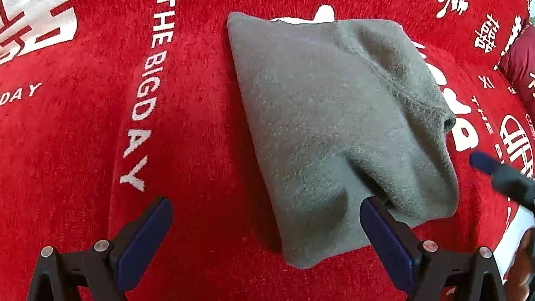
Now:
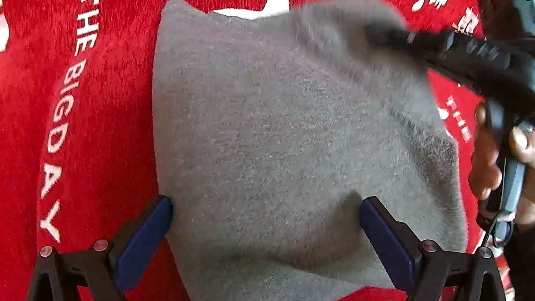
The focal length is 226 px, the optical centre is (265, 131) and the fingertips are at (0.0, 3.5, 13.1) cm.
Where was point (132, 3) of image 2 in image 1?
[205, 8]
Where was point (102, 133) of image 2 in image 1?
[194, 104]
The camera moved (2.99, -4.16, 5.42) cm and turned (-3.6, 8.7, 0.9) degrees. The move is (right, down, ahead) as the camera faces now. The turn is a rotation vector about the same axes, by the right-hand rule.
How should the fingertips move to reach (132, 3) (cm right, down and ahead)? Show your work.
In image 1: (205, 8)
Lens distortion: too large to triangulate
Depth ~ 21.0 cm
Right of the camera ~ -16.3 cm
Down from the camera ~ -15.7 cm
Offset = (right, down, depth) - fingertips = (-16.3, -15.7, 21.0) - (0.0, 3.5, 13.1) = (-16.3, -19.2, 7.9) cm
Between the fingers? no
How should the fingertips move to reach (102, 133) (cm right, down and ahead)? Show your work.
In image 1: (194, 104)
Lens distortion: too large to triangulate
Depth ~ 15.4 cm
Right of the camera ~ -13.6 cm
Down from the camera ~ 0.2 cm
Offset = (right, down, depth) - fingertips = (-13.6, 0.2, 15.4) - (0.0, 3.5, 13.1) = (-13.6, -3.3, 2.3) cm
Between the fingers? no
